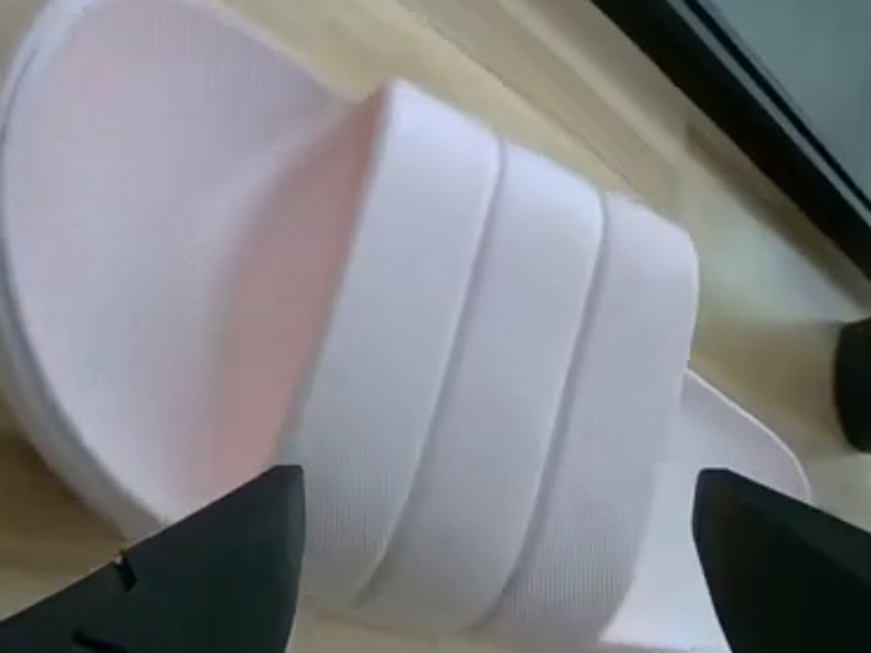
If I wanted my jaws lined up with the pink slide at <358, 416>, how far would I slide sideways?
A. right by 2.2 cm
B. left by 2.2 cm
B
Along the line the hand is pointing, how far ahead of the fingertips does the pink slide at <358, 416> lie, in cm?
1.6 cm
